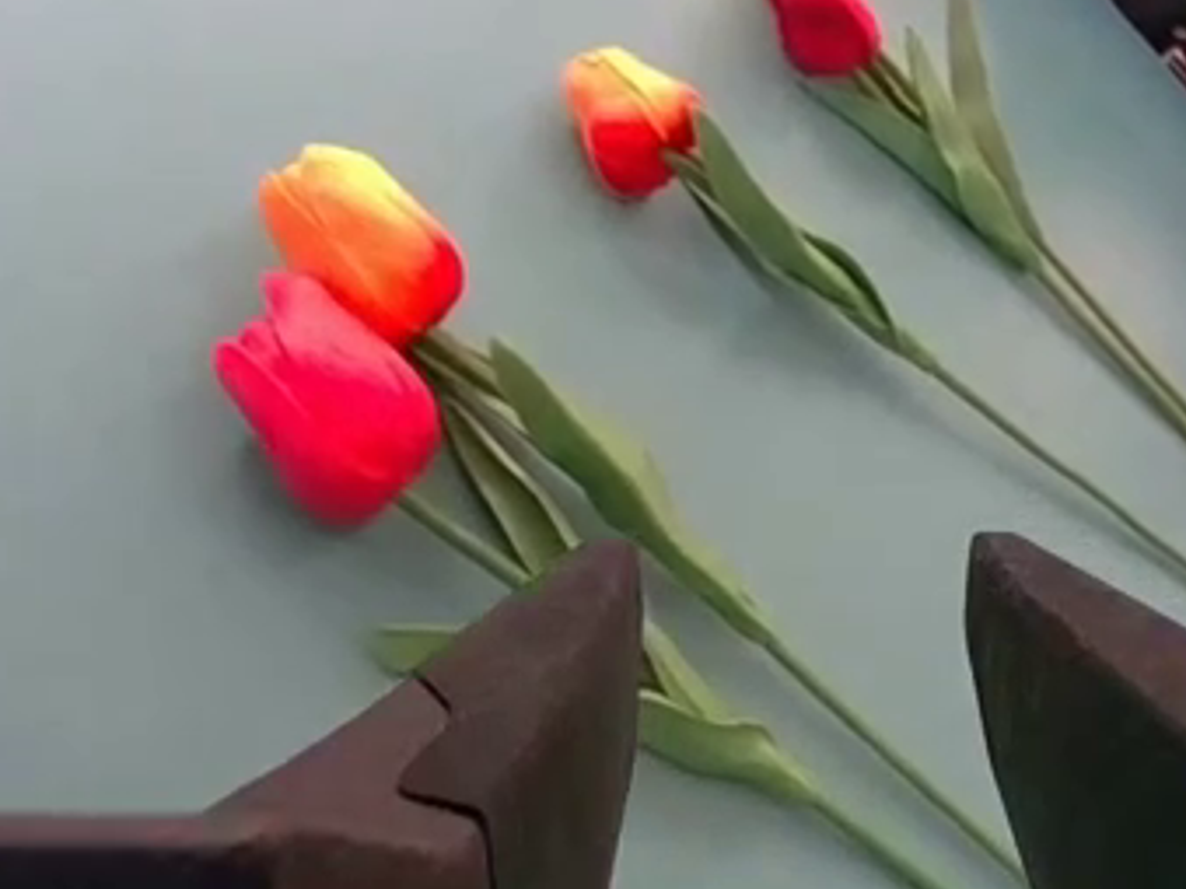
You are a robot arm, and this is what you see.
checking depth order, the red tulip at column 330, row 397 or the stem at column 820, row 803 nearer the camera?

red tulip

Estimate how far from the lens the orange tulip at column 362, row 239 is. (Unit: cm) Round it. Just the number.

23

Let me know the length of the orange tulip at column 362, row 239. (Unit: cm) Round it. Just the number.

4

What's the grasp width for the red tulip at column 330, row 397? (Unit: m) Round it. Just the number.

0.03

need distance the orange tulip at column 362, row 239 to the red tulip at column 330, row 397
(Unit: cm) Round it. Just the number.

4

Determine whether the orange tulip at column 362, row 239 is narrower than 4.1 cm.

yes

